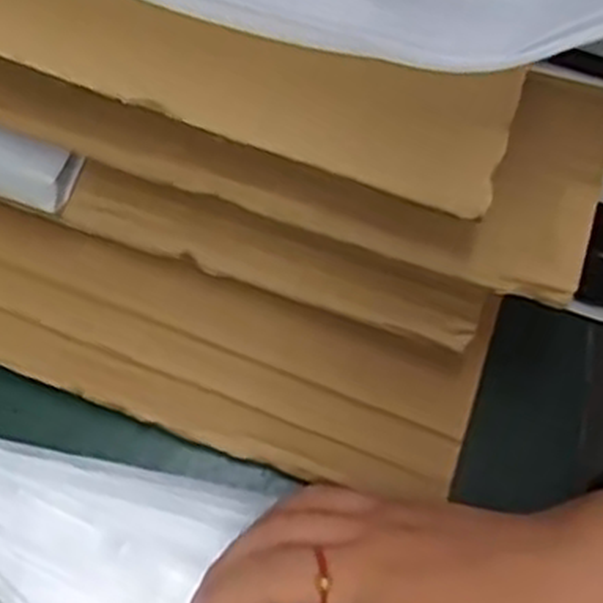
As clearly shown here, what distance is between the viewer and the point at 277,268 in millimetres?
357

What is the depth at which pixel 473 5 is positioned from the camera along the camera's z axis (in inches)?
11.04

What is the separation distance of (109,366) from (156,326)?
2.5 centimetres

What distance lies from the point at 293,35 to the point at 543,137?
118mm

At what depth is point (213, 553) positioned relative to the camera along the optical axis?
1.135 feet

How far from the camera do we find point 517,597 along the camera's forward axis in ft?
1.020

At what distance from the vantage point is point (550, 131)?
0.329 meters

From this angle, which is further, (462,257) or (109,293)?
(109,293)

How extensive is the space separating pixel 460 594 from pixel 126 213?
0.593ft

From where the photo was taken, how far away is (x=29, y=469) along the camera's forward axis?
346 millimetres

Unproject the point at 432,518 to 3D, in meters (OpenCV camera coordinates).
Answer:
(0.044, 0.073, 0.330)

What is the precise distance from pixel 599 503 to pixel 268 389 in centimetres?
12.5

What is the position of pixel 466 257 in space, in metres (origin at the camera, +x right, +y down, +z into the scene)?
(0.056, -0.016, 0.318)

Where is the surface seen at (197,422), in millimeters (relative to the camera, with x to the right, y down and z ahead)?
(-40, 45, 360)

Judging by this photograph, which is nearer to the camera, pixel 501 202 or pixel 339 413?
pixel 501 202

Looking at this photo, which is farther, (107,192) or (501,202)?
(107,192)

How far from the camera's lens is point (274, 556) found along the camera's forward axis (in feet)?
1.019

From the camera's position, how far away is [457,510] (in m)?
0.339

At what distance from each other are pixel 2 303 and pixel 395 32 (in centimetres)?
20.5

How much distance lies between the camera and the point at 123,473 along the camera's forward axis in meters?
0.354

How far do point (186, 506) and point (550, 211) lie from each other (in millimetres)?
169
